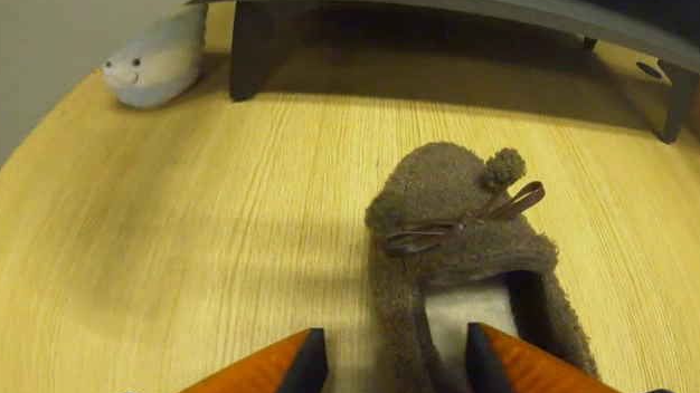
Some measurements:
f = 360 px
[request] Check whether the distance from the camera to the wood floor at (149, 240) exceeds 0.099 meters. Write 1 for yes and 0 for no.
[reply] 1
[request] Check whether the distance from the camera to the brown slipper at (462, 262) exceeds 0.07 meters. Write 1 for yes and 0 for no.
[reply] 1
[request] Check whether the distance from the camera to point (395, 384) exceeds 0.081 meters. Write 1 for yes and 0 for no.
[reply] 1
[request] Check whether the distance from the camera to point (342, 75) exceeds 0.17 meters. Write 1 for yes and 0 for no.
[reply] 1
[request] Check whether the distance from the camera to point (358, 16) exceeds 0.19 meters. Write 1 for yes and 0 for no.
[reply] 1
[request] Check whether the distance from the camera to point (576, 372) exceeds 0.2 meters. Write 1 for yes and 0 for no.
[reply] 0
